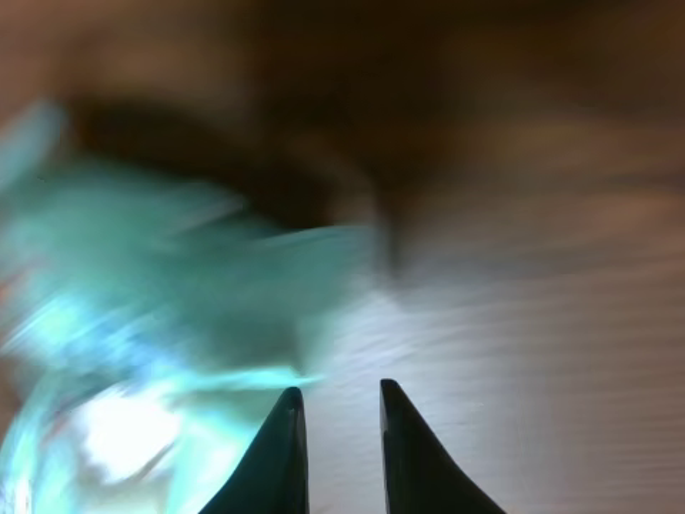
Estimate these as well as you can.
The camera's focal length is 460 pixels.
**Work out how far the spot at pixel (373,72) is from the camera's viewpoint.**
Looks like 9.3 centimetres.

**Estimate the distance from the camera to the spot at pixel (327,233).**
The depth is 10.5 centimetres.

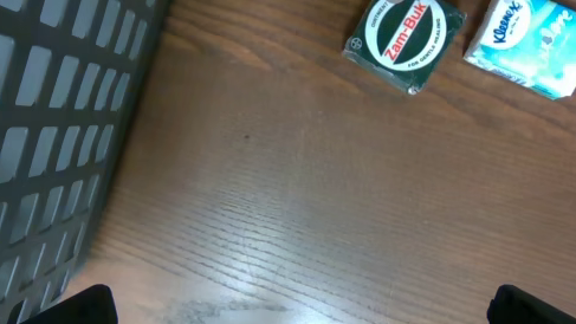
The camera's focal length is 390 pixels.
**Work out how far the spot at pixel (323,193) is from the camera's viewpoint.**
Looks like 30.3 centimetres.

**Estimate the distance from the camera to the spot at pixel (486,128).**
The depth is 28.9 centimetres.

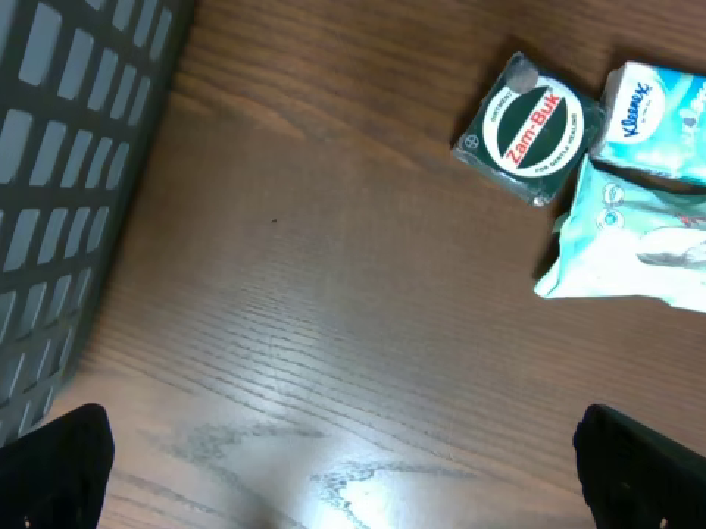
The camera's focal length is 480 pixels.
**Work out how far the spot at pixel (322,252) is from the camera's viewpoint.**
Looks like 30.4 centimetres.

**Estimate the distance from the camera to the spot at pixel (606,276).**
The depth is 27.5 centimetres.

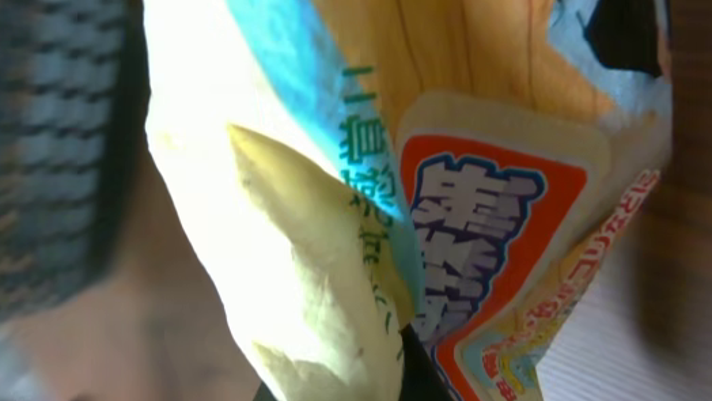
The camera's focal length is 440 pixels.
**Work out how far the spot at pixel (72,231) is from the camera's viewpoint.**
Looks like 42.5 centimetres.

**Estimate the distance from the camera to the spot at pixel (154,261).**
The depth is 43.9 centimetres.

